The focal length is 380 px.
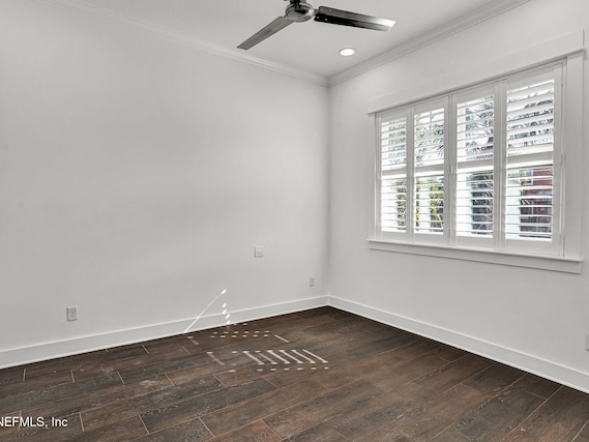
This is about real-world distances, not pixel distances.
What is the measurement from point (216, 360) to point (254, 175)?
6.47 ft

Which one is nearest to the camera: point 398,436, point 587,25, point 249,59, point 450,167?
point 398,436

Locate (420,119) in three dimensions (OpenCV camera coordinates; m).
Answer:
(1.22, -0.98, 3.69)

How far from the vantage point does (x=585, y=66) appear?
2.60 meters

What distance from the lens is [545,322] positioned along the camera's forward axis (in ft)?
9.28

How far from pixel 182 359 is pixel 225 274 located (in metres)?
1.07

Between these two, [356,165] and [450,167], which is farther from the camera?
[356,165]

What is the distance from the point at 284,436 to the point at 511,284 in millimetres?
2122

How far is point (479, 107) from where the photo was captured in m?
3.20

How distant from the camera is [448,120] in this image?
345 cm

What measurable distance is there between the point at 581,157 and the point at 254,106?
294 centimetres

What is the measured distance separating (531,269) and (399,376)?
4.21ft

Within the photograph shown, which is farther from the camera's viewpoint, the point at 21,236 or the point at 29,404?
the point at 21,236

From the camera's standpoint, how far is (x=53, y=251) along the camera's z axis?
3.00m

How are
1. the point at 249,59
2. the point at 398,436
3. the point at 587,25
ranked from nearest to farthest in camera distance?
the point at 398,436 → the point at 587,25 → the point at 249,59

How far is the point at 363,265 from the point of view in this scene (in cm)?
433

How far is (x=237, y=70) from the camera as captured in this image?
398 cm

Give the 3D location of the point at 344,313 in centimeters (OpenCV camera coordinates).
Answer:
(58, 109, 446)

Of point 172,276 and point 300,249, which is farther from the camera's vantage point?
point 300,249

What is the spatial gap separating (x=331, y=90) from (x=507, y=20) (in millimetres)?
2107

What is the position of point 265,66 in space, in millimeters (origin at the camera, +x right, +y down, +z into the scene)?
(-324, -1711, 4176)

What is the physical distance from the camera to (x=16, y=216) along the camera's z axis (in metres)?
2.84

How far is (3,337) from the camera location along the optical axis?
2811 millimetres
